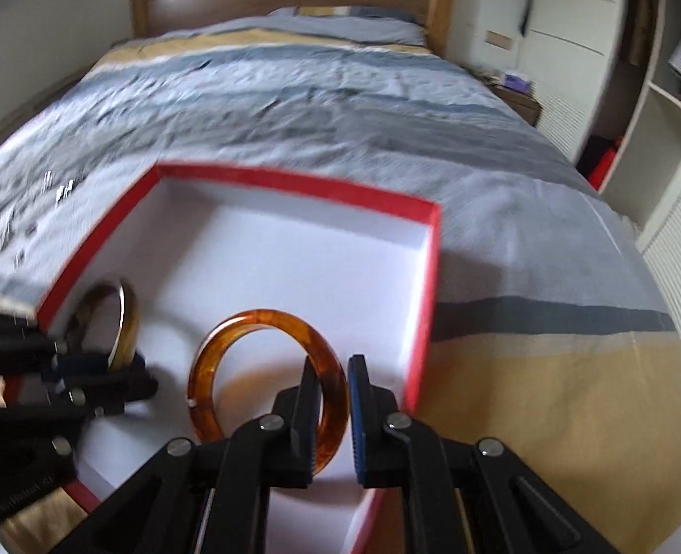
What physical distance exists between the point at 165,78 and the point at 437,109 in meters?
0.720

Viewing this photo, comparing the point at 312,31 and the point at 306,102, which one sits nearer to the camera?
the point at 306,102

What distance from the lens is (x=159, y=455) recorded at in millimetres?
58

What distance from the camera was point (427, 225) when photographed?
0.175 m

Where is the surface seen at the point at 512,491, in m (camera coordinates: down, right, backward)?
(0.051, 0.042, -0.050)

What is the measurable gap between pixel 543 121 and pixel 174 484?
174.2cm

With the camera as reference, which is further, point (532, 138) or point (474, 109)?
point (474, 109)

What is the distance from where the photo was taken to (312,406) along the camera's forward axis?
3.39 inches

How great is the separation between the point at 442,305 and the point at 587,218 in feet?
0.811

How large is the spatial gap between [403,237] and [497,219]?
9.5 centimetres

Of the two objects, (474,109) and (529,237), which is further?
(474,109)

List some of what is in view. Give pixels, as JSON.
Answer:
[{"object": "amber-orange bangle", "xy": [222, 341]}]

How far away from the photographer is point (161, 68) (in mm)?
718

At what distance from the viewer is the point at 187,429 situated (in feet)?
0.381

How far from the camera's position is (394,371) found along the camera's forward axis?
0.137 meters

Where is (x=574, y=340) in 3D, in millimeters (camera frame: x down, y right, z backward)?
(39, 148, -145)

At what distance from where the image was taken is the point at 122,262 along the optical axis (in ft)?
0.566

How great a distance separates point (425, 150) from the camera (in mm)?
291
